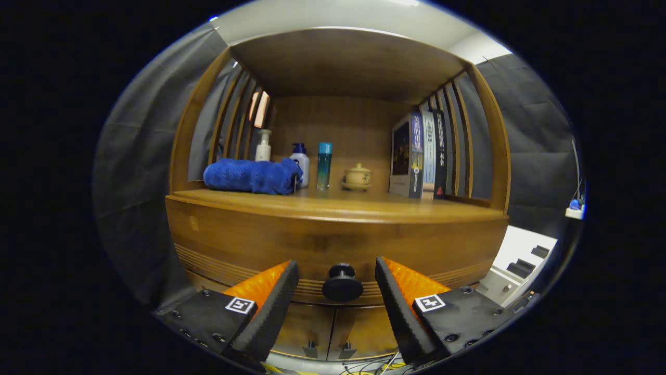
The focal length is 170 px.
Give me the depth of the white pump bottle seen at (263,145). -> Approx. 47.3 cm
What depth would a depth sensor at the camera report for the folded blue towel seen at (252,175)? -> Approx. 26.4 cm
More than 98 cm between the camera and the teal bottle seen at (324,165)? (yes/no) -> No
